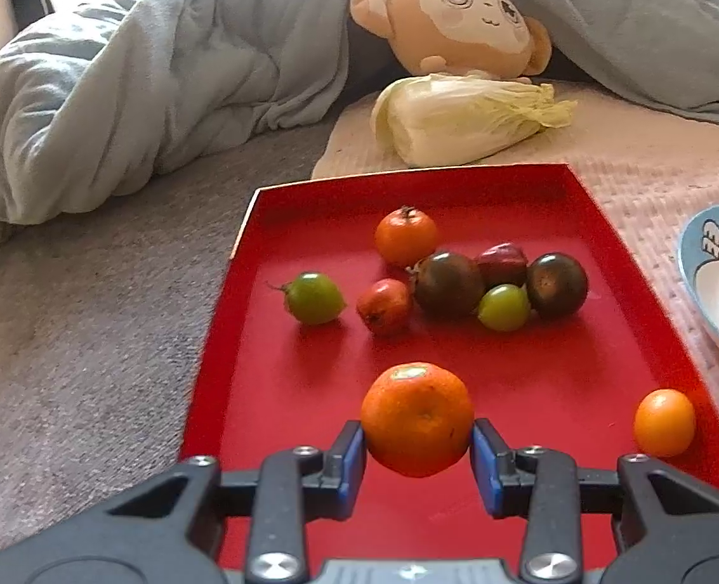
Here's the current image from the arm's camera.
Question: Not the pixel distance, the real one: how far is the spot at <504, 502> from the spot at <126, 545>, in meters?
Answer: about 0.080 m

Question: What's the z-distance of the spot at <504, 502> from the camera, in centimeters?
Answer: about 9.7 cm

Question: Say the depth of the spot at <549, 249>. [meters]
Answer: about 0.299 m

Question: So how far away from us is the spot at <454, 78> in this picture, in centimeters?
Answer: about 38.2 cm

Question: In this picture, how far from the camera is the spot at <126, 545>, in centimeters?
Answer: about 5.7 cm

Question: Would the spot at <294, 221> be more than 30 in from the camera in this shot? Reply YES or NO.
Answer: NO

